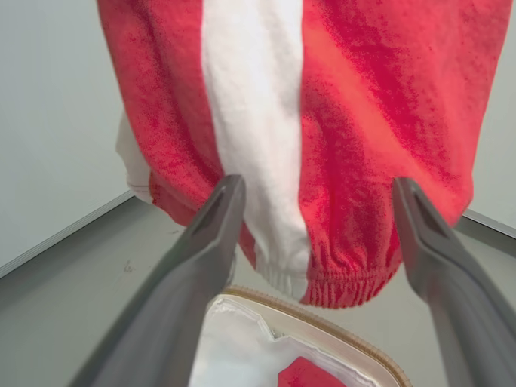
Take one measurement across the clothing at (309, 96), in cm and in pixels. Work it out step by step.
True span ≈ 13.6 cm
Endpoints: (122, 96), (487, 96)
Apparent span = 487 - 122 = 365 px
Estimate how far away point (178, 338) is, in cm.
6.8
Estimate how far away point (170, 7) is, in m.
0.106
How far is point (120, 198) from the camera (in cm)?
67.7
